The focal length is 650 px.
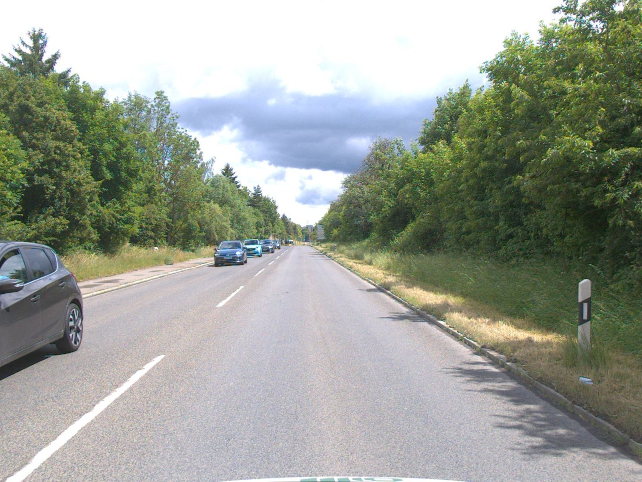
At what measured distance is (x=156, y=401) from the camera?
19.9 feet

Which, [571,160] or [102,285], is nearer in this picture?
[571,160]

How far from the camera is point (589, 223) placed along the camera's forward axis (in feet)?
48.2

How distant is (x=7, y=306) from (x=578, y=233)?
40.7 feet

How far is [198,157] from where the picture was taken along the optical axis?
63353 millimetres

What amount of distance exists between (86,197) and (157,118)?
2766cm

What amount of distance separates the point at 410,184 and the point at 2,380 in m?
35.0

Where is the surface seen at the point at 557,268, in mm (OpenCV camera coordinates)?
(6332, 706, 17424)

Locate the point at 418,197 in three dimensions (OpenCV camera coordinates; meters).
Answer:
(5.97, -2.54, 39.63)

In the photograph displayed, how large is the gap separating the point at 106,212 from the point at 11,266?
96.5 feet

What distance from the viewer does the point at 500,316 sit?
12.8 m

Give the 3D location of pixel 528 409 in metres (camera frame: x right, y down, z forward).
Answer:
(1.91, 1.48, 5.98)

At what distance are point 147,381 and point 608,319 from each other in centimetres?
712

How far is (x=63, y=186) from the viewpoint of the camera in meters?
30.8

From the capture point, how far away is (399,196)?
4641 cm

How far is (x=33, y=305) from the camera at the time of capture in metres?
7.69

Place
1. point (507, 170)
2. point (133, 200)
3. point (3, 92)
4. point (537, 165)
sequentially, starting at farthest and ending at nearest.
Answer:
point (133, 200) > point (3, 92) > point (507, 170) > point (537, 165)

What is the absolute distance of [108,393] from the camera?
6.42 m

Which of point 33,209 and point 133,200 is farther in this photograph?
point 133,200

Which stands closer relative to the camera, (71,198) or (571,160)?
(571,160)

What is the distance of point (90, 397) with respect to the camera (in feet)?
20.5

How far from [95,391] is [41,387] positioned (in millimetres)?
751

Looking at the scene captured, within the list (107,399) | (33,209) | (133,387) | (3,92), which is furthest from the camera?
(33,209)
